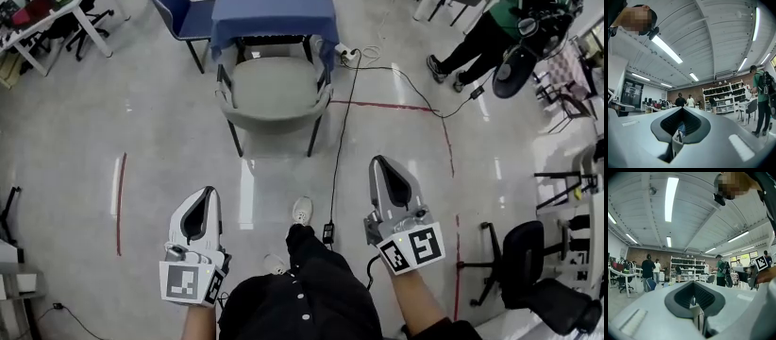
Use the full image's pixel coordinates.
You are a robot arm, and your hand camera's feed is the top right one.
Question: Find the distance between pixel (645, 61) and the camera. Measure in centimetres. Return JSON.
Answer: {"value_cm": 158.5}

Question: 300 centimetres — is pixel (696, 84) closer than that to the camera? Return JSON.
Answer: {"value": false}

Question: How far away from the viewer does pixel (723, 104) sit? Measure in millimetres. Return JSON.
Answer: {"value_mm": 3040}

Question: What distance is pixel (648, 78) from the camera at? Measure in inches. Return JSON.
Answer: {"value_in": 94.0}

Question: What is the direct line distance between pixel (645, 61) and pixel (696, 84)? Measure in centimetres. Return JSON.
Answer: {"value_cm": 420.6}

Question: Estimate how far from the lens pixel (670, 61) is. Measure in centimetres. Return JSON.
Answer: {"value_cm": 201.3}

